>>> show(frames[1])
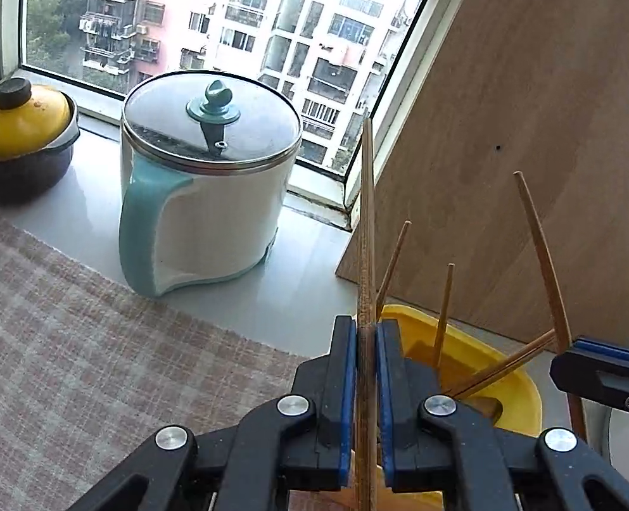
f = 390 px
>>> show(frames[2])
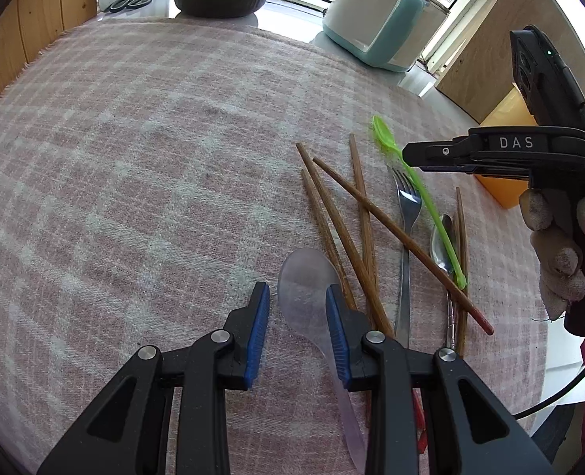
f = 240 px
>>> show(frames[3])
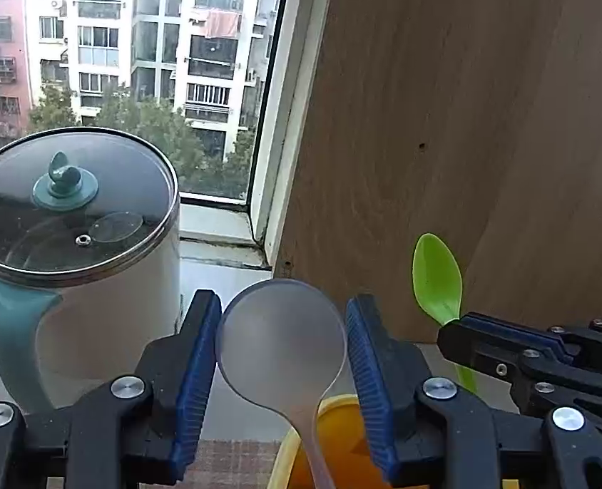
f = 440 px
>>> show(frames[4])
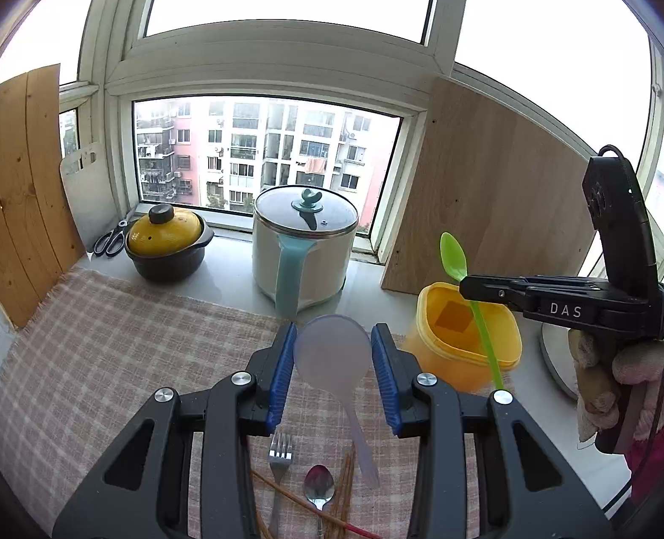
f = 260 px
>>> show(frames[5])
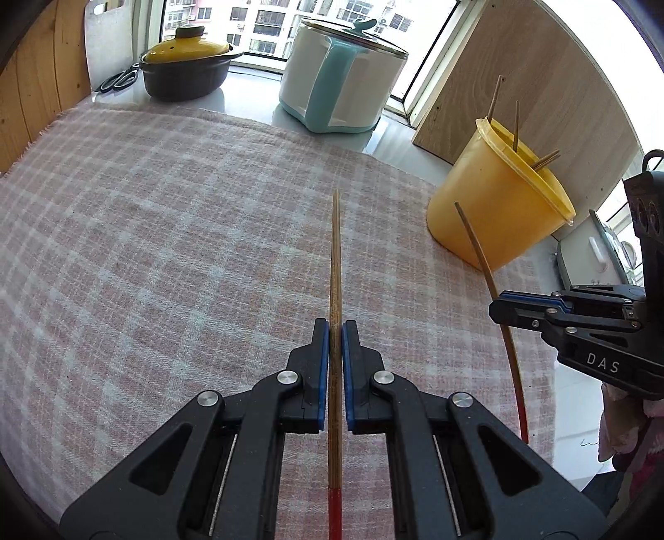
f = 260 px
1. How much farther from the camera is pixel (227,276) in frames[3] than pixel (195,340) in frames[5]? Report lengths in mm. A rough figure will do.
303 mm.
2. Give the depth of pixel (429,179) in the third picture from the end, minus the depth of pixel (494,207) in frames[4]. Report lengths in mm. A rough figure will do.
-86 mm.
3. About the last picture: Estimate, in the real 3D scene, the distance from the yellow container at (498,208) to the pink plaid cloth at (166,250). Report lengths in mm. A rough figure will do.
~302 mm.
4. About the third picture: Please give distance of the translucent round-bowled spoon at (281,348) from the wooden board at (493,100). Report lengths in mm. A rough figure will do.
~266 mm.
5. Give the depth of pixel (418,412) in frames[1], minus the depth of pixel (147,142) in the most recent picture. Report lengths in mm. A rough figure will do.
-148 mm.
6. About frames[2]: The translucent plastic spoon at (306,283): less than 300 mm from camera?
Yep.
